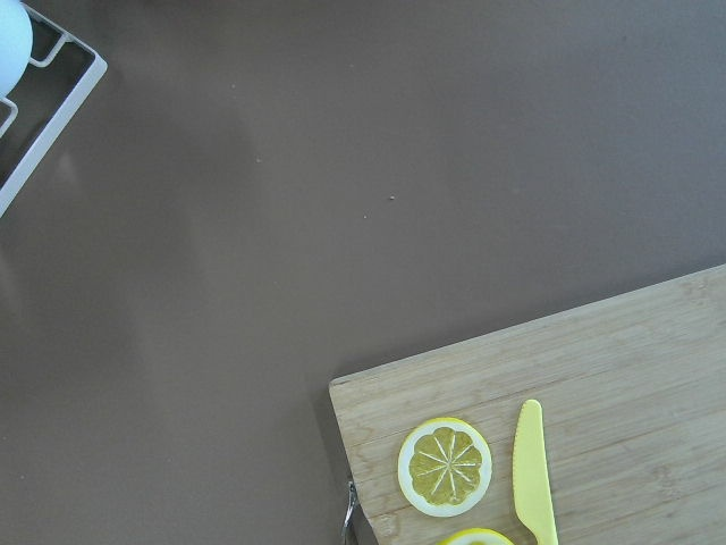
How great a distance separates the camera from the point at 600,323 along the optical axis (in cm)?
33.6

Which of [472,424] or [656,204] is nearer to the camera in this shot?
[472,424]

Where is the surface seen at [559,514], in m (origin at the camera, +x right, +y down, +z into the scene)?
(0.122, 0.148, 0.326)

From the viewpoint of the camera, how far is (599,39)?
1.196 ft

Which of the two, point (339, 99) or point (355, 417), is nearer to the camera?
point (355, 417)

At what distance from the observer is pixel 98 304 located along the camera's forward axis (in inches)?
13.30

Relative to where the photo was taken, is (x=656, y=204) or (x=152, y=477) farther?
(x=656, y=204)

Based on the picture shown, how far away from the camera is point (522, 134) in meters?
0.36

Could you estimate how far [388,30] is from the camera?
1.178ft

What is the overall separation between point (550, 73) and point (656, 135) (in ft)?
0.28

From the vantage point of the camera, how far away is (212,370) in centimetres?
33.7

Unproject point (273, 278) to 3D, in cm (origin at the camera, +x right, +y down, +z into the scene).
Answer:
(-5.8, 0.2, 34.3)

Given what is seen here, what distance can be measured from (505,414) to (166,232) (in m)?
0.24

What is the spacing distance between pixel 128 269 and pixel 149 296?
2.2 centimetres

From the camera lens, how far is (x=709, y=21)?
1.209 ft

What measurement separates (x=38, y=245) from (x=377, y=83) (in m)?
0.25

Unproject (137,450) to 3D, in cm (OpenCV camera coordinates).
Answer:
(-14.2, 11.0, 33.2)

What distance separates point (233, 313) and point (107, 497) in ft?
0.45

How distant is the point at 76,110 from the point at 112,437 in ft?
0.70

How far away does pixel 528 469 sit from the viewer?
323 mm

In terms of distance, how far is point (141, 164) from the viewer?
34.6cm
